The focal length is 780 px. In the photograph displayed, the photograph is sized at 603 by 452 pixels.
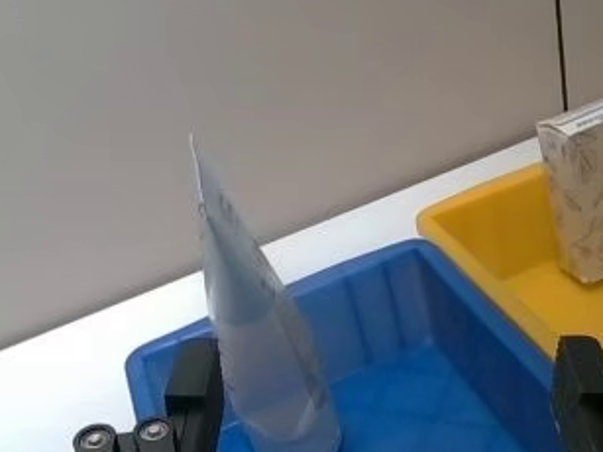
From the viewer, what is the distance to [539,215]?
45.2 cm

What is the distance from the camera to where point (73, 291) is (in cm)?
52.3

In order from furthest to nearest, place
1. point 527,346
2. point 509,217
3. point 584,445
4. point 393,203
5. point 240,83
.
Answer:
point 393,203
point 240,83
point 509,217
point 527,346
point 584,445

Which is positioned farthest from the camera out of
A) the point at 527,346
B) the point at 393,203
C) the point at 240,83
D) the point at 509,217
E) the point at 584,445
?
the point at 393,203

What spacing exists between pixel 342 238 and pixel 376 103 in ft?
0.33

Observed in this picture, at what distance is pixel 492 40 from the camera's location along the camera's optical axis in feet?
1.86

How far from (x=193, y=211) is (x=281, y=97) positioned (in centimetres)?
9.7

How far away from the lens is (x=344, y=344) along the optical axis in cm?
40.7

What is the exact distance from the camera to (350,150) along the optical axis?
22.13 inches

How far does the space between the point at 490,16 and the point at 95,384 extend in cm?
36.8

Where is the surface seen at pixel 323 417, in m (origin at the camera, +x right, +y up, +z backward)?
(0.010, -0.085, -0.338)

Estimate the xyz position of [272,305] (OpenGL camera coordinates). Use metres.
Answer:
(-0.011, -0.031, -0.298)

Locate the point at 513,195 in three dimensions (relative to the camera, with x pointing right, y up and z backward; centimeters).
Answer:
(12.4, 1.8, -44.5)

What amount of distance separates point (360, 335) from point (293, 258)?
0.476ft

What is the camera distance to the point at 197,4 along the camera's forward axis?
0.47 meters

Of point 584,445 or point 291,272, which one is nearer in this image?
point 584,445

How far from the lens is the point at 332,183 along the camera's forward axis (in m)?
0.57

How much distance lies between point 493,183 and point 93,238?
0.26 meters

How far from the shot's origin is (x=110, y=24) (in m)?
0.46

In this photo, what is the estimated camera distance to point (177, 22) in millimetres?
472

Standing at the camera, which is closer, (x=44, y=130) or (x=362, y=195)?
(x=44, y=130)

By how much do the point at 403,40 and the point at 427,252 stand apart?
20.3 centimetres
